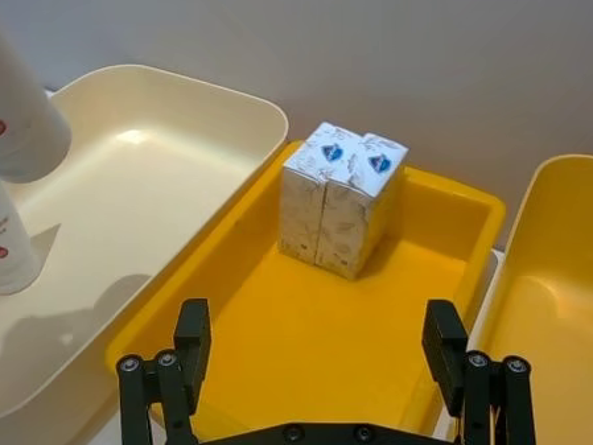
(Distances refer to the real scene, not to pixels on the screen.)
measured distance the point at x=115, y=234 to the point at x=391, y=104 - 0.269 m.
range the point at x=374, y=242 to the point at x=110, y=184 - 0.275 m.
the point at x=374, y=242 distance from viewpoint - 0.420 m.
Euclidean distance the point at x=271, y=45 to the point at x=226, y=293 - 0.208 m.
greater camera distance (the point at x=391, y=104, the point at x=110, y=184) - The point at x=110, y=184.
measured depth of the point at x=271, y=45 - 0.430 m.
